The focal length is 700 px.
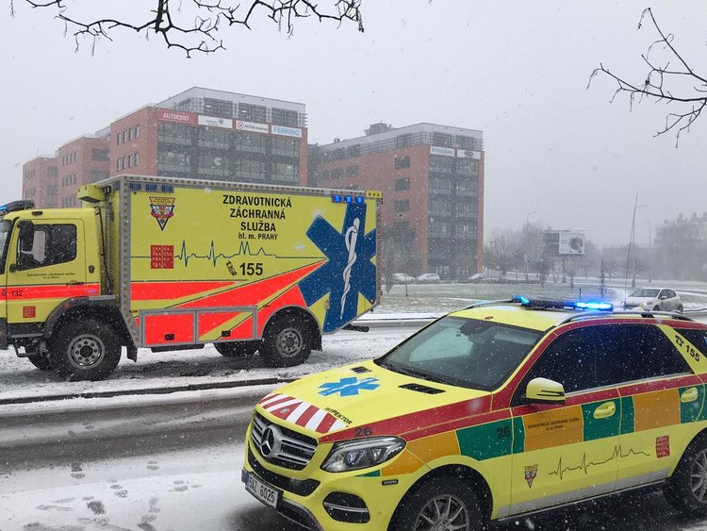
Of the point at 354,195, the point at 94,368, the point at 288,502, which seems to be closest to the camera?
the point at 288,502

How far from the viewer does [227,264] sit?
1233 cm

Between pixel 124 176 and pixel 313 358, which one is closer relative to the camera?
pixel 124 176

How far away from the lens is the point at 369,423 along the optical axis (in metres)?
4.47

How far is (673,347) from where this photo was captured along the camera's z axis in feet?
19.0

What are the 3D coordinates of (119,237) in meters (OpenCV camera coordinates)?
(-3.78, -0.46, 11.52)

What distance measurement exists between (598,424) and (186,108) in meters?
79.4

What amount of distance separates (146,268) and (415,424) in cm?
817

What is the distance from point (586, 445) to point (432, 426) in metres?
1.38

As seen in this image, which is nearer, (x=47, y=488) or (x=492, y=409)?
(x=492, y=409)

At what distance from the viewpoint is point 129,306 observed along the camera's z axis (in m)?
11.5

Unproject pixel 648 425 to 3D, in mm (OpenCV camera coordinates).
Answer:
(2293, 1248, 5406)

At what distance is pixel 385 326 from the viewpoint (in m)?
22.6

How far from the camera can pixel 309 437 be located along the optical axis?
14.9 ft

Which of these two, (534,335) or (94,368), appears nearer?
(534,335)

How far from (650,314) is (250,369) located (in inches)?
326

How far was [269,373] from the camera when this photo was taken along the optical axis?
12352 mm

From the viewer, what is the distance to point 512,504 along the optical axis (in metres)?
4.76

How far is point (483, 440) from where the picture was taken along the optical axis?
4.62 metres

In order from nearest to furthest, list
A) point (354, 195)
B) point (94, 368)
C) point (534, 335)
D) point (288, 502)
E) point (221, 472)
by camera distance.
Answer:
point (288, 502), point (534, 335), point (221, 472), point (94, 368), point (354, 195)

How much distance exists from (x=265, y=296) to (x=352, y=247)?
6.73ft

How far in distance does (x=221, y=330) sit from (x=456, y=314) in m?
6.77

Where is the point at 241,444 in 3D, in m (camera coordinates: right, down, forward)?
(-1.22, 1.97, 7.80)
